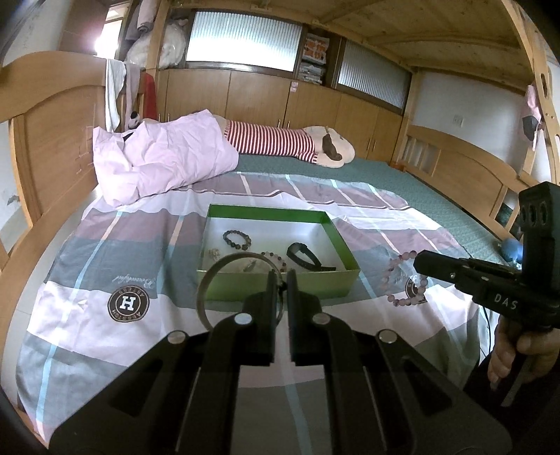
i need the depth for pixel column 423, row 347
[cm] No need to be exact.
29 centimetres
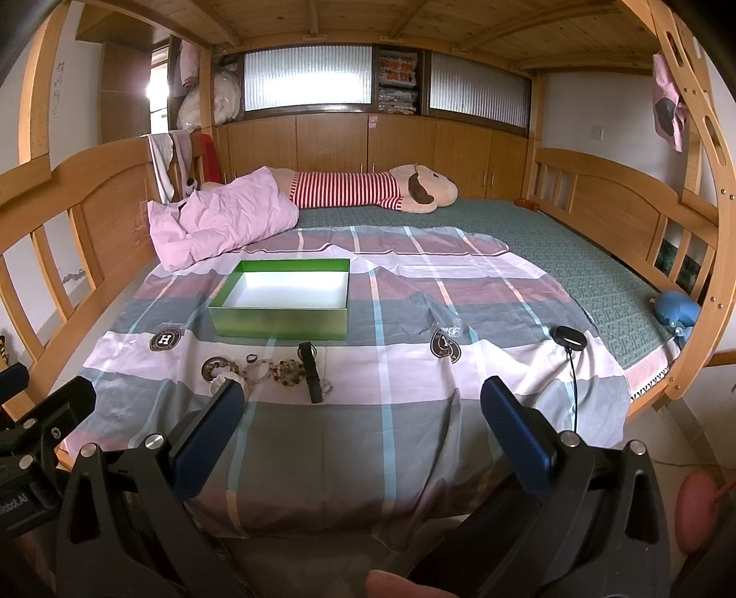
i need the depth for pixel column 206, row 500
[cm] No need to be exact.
26 centimetres
